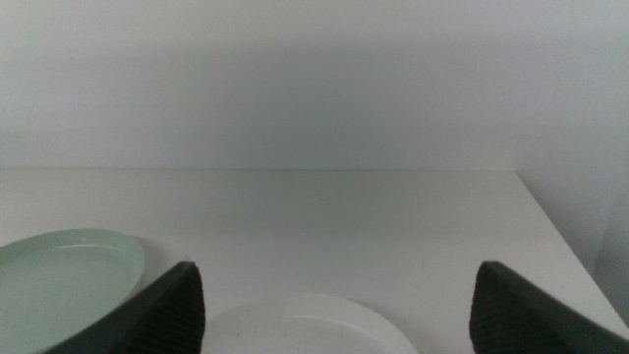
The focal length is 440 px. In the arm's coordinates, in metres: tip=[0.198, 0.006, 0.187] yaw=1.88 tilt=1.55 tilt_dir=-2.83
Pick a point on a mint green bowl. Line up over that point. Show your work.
Mint green bowl: at (71, 269)
Spot straight below the gripper: below the picture
Gap right in the picture ≈ -0.258 m
Gap up in the picture ≈ 0.280 m
Picture right, in the arm's axes = (cos(yaw), sin(yaw)) = (cos(1.88), sin(1.88)) = (-0.304, 0.953)
Picture up, in the arm's axes = (-sin(yaw), cos(yaw)) = (-0.953, -0.304)
Move = gap right · picture right + gap up · picture up = -0.258 · (-0.304, 0.953) + 0.280 · (-0.953, -0.304) = (-0.188, -0.331) m
Target = tip + move = (0.198, 0.006) + (-0.188, -0.331) = (0.010, -0.325) m
Length of the move = √((-0.188)² + (-0.331)²) = 0.381 m
Already lined up (within 0.02 m)? 0.381 ≥ 0.02, so no
